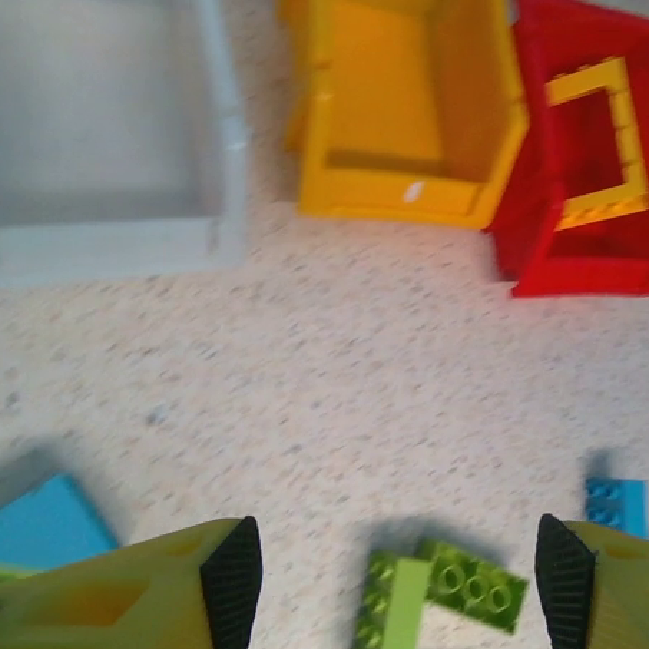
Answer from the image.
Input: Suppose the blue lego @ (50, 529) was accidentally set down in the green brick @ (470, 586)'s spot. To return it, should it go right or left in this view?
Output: left
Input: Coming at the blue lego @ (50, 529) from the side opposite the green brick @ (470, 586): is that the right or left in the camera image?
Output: left
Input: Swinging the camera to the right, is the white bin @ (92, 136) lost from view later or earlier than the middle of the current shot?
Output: earlier
